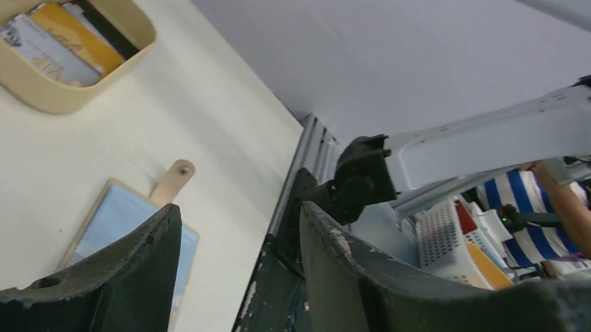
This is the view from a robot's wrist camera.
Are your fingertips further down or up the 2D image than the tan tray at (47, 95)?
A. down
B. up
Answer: A
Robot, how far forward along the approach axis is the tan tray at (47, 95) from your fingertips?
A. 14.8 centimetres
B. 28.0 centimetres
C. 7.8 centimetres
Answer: A
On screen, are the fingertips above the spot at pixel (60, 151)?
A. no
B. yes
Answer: A
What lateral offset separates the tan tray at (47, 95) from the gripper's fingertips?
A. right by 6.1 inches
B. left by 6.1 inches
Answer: B
